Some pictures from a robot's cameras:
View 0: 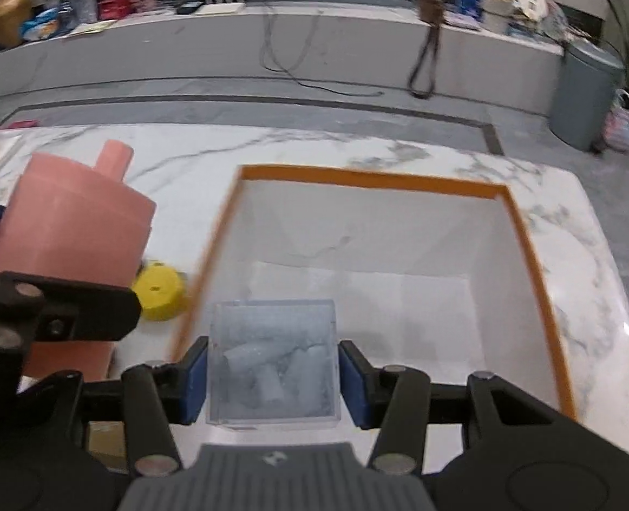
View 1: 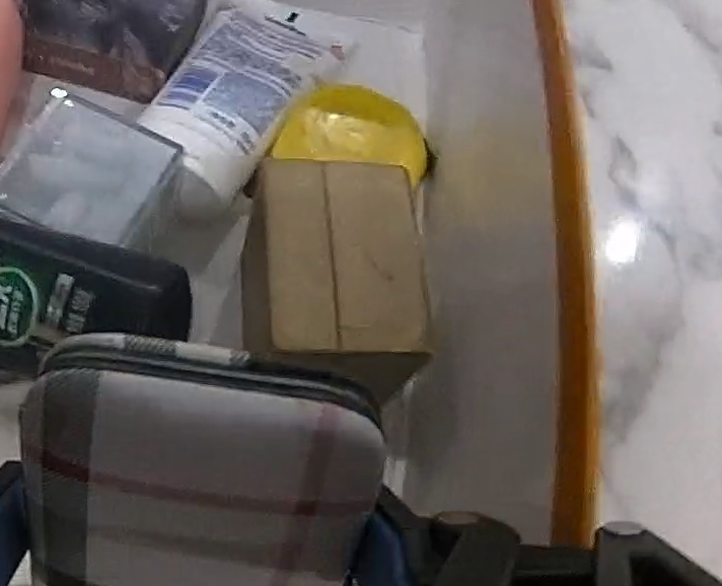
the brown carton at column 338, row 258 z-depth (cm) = 20.3
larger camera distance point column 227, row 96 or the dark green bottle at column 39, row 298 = point column 227, row 96
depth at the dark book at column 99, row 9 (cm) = 26.4
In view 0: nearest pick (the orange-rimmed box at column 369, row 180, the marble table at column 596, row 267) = orange-rimmed box
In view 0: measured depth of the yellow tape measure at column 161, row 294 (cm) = 34.7
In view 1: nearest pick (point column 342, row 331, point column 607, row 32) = point column 342, row 331
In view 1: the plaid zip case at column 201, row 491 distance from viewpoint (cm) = 10.6
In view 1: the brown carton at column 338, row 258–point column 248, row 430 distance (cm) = 10.4
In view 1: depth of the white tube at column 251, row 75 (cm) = 27.1
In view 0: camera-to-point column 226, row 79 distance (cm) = 170.0
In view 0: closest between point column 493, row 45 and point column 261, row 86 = point column 493, row 45
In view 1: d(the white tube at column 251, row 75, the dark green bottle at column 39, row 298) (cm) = 13.1
